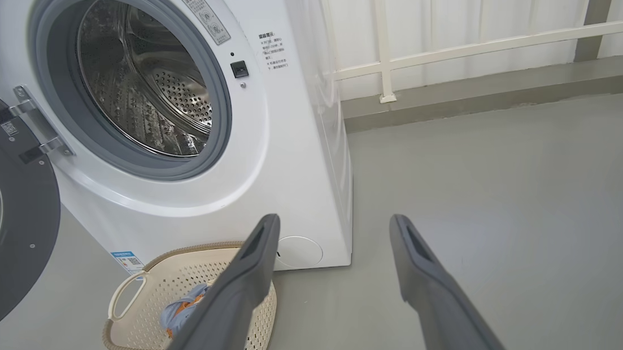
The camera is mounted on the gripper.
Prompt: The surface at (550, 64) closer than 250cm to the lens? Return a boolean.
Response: True

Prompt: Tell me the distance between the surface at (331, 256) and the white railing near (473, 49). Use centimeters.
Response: 100.9cm.

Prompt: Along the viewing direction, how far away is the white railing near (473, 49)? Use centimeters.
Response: 105.9cm.

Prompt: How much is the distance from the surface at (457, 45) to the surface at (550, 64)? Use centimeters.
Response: 45.0cm.

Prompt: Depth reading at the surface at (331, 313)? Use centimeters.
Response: 54.1cm.

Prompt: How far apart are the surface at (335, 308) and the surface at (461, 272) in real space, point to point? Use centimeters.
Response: 25.9cm.

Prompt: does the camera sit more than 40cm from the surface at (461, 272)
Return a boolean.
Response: True

